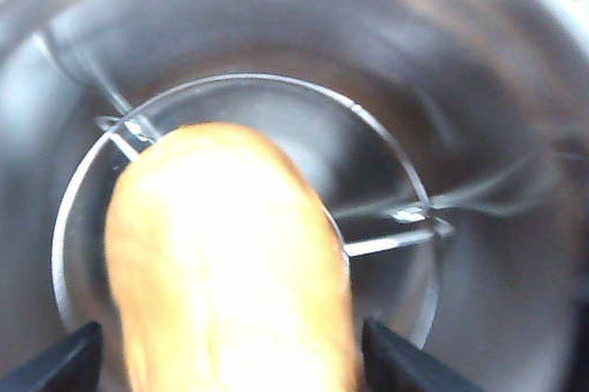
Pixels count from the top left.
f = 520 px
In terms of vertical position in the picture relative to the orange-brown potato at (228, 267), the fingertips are further down.
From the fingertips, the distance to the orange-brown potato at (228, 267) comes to 0.027 m.
